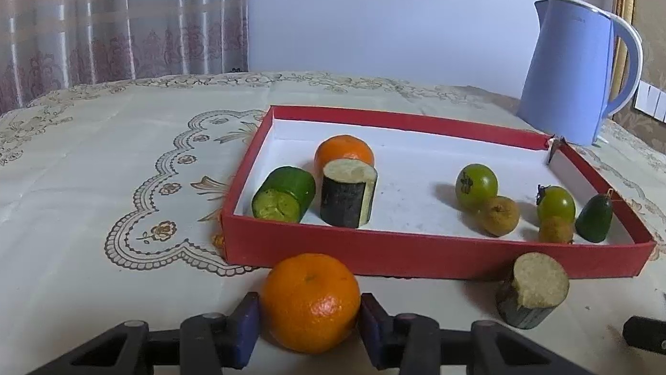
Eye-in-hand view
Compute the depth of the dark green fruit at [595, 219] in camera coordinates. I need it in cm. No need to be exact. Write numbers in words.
Twenty-two centimetres
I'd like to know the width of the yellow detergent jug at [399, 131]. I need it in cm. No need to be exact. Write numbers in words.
Yellow detergent jug not visible
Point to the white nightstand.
White nightstand not visible
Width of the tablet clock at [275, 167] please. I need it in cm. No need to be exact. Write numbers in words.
Not in the image
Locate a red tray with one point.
[418, 252]
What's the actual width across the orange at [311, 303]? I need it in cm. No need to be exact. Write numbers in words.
Four centimetres
